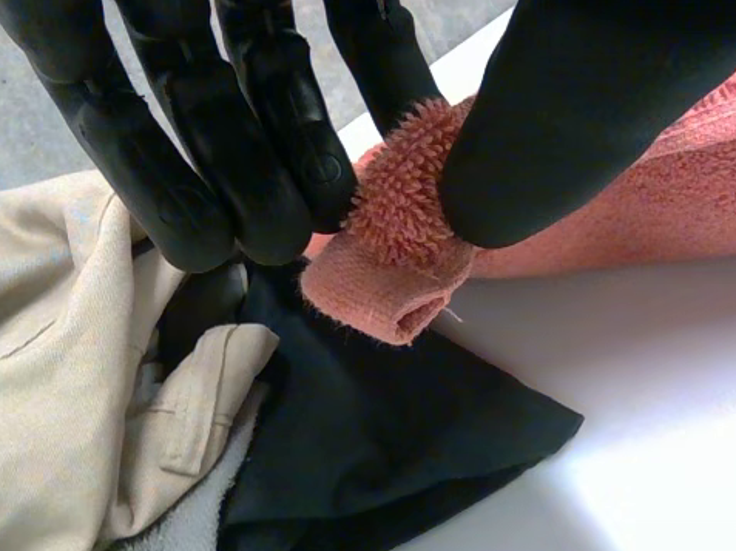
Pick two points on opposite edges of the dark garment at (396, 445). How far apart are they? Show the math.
True span ≈ 10.0 cm
Opposite edges: (257, 433), (542, 459)
Apparent span = sqrt((542 - 257)^2 + (459 - 433)^2) = 286 px
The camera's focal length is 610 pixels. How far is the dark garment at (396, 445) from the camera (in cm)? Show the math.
Distance from the camera = focal length * true span / apparent span = 610 * 10.0 / 286 = 21.3 cm
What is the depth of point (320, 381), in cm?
23.3
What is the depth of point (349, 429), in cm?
21.4
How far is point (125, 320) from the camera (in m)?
0.186
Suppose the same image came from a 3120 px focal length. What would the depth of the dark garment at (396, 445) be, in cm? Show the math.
Distance from the camera = focal length * true span / apparent span = 3120 * 10.0 / 286 = 109.1 cm
